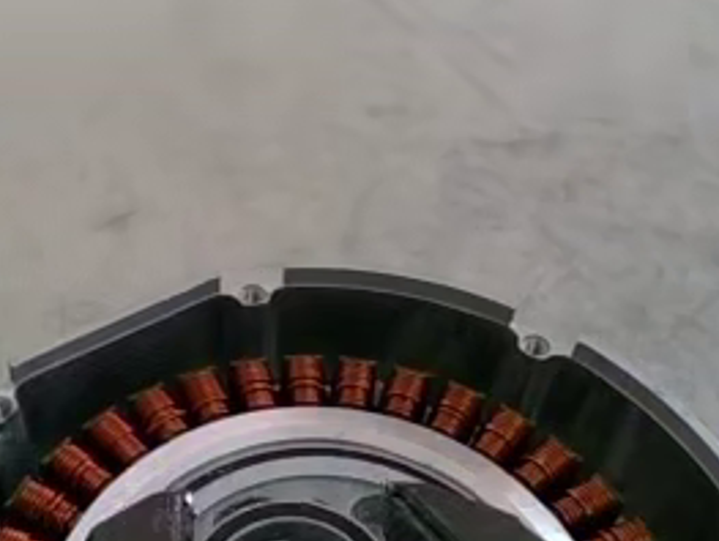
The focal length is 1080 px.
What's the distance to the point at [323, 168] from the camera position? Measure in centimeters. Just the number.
19.2
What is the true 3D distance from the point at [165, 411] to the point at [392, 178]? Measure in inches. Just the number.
3.1
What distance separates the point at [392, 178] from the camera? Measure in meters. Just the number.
0.191
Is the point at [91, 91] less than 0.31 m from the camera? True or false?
True.
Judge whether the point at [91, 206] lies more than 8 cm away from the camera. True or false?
True.
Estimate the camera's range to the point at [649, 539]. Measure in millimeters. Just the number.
119
